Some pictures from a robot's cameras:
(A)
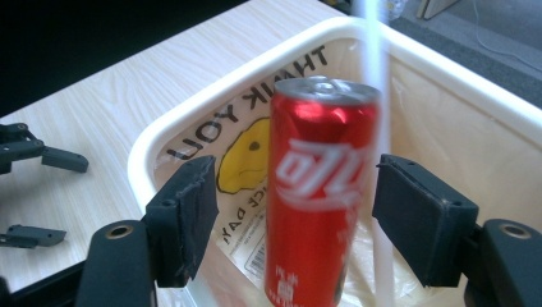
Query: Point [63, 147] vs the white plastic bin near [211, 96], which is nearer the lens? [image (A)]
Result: The white plastic bin near [211, 96].
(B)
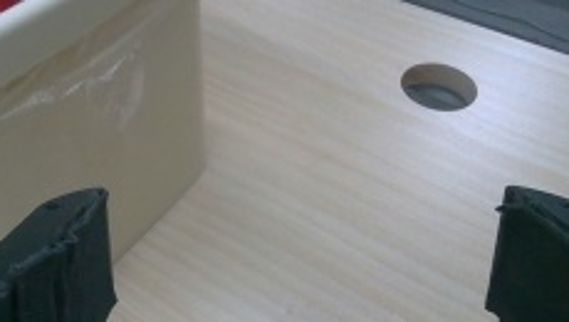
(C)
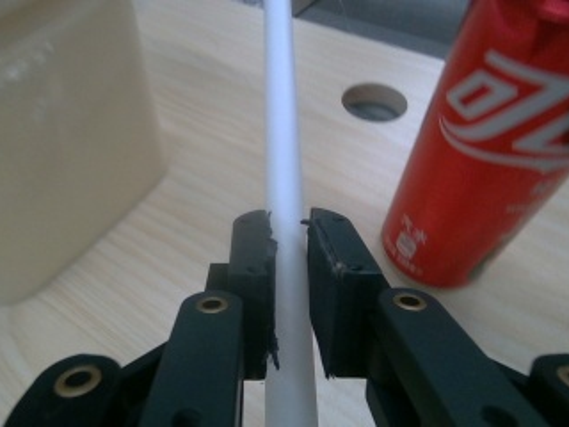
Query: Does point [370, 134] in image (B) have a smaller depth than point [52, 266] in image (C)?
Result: No.
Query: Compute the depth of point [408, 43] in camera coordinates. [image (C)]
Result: 152.6 cm.
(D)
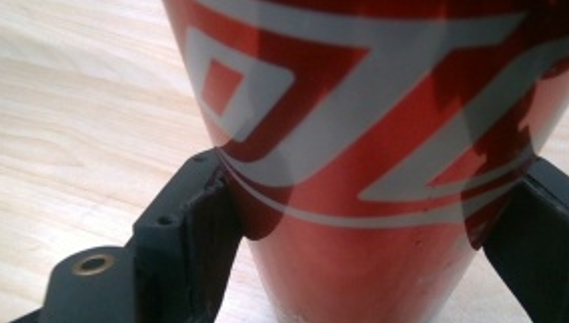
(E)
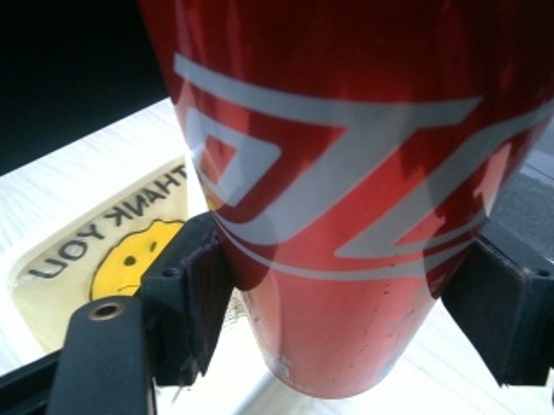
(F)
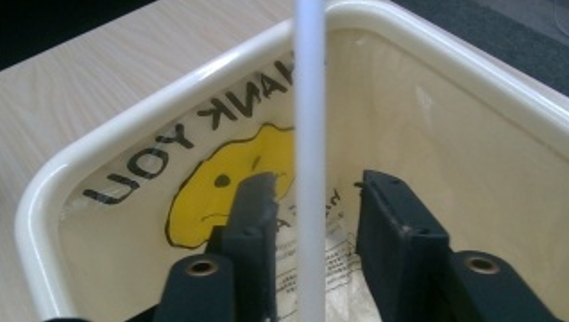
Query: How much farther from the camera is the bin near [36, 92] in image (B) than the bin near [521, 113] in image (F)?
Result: 4.0 cm.
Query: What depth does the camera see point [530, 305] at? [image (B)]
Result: 8.8 cm.
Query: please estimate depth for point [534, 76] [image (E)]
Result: 3.9 cm.
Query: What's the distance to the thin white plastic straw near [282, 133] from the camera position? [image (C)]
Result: 13.3 cm.
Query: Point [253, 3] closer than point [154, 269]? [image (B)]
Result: No.
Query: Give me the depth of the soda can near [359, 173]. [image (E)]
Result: 4.7 cm.
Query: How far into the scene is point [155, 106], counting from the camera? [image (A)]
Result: 35.3 cm.
